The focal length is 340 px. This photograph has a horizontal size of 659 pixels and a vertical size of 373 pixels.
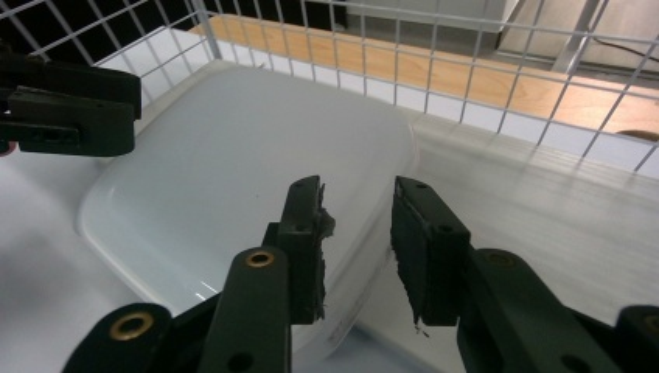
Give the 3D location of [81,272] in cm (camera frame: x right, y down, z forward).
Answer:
(-15.7, 5.5, 21.3)

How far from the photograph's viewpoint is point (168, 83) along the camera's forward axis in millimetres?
346

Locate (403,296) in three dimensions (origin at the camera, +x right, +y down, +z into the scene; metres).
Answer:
(0.036, 0.053, 0.162)

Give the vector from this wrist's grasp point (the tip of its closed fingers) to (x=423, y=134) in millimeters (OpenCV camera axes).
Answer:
(57, -43, 124)

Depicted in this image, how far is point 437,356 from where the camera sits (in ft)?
0.47

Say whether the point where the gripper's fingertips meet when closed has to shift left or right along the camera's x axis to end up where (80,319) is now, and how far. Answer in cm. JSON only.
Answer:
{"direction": "left", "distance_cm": 15.2}

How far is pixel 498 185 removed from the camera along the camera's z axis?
0.650 feet

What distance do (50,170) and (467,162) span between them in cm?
33.1

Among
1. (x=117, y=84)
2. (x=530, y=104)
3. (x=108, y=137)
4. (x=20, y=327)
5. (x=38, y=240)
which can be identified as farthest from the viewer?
(x=530, y=104)

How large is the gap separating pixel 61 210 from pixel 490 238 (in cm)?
29.5

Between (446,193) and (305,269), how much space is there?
0.477ft

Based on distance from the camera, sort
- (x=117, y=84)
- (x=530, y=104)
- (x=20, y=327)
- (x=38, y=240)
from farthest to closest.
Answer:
(x=530, y=104) → (x=38, y=240) → (x=20, y=327) → (x=117, y=84)

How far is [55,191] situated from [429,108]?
308 millimetres

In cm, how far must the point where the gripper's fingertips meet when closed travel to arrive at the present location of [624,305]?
13.4

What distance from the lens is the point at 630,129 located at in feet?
0.84

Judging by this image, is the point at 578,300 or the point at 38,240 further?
the point at 38,240

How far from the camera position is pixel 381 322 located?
0.509ft

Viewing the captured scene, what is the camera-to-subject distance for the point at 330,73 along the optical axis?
0.32m

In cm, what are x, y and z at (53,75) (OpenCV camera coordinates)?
(-13.3, -5.4, 16.2)

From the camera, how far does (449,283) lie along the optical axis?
0.07 meters

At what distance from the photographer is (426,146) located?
0.23 m

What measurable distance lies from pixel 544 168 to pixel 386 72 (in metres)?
0.21

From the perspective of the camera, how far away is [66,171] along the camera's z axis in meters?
0.28

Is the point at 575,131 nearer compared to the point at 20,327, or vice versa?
the point at 20,327

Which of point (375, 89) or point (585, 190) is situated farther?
point (375, 89)

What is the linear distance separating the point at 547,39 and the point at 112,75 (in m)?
1.64

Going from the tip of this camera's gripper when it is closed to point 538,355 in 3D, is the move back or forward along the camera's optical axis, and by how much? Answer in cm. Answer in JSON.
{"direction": "back", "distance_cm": 6.9}
